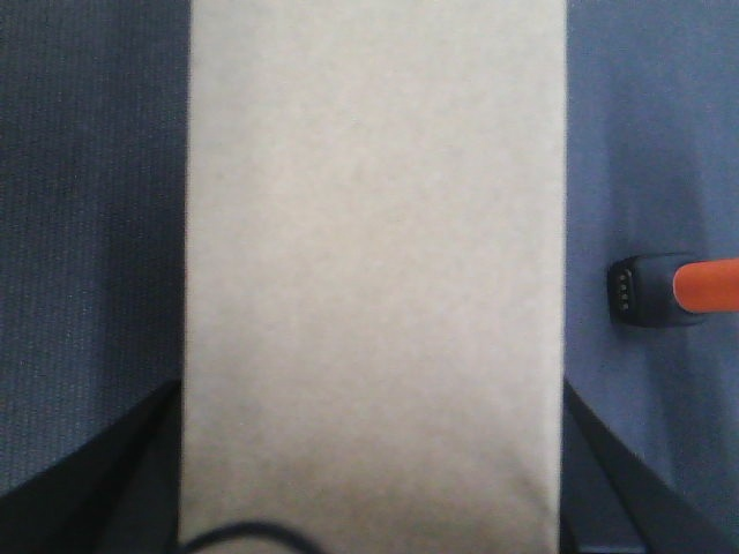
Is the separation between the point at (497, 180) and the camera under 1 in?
no
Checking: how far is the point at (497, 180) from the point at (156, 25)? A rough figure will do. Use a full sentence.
The segment joining the point at (497, 180) and the point at (156, 25) has a length of 7 in.
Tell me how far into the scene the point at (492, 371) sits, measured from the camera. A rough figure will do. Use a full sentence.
In this image, the depth of the point at (492, 371) is roughly 3 in.
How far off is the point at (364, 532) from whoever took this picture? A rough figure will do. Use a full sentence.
The camera is separated from the point at (364, 532) by 3 in.
